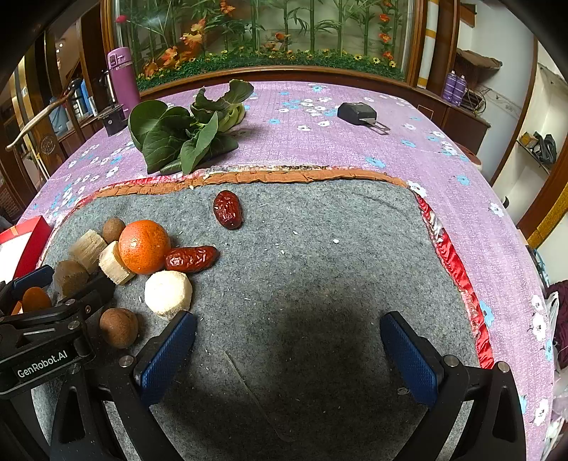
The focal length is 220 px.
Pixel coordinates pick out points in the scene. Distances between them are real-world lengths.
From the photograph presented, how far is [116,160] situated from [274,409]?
15.01 inches

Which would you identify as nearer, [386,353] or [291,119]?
[386,353]

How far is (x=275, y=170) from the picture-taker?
176 millimetres

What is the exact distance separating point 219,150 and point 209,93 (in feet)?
1.271

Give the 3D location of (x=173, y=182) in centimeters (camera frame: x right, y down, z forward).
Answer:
(-10.4, -6.5, 17.7)

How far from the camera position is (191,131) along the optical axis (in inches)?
7.81

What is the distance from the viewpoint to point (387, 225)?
0.146 metres

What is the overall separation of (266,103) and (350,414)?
447 millimetres

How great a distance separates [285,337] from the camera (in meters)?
0.107

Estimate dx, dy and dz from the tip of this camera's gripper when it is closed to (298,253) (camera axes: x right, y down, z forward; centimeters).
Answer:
(0.7, -3.6, 0.7)

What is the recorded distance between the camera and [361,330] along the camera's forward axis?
0.352 feet

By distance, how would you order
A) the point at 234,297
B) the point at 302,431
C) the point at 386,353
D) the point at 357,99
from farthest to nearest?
the point at 357,99 → the point at 234,297 → the point at 386,353 → the point at 302,431

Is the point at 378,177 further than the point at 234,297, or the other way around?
the point at 378,177

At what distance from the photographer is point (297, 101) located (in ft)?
1.128

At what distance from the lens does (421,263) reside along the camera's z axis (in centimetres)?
12.7

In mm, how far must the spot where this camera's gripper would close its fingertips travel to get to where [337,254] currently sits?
48

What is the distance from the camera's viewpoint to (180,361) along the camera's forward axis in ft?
0.275

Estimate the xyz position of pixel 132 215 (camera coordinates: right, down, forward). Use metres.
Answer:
(-0.137, -0.034, 0.160)

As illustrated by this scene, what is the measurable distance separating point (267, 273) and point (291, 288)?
17 mm

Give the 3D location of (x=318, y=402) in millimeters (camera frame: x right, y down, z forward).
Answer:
(16, 72, 87)

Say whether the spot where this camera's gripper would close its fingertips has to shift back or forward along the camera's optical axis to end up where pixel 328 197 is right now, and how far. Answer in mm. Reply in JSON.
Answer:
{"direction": "forward", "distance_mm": 33}

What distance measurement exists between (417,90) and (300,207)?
137.5cm

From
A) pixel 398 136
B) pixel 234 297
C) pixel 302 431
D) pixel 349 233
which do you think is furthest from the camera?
pixel 398 136

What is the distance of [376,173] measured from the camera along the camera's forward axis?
0.167m

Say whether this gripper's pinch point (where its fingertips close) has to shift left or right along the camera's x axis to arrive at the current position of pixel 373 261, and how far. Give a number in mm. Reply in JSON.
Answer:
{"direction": "right", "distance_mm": 55}

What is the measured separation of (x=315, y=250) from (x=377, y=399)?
0.314ft

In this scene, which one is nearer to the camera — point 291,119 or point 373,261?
point 373,261
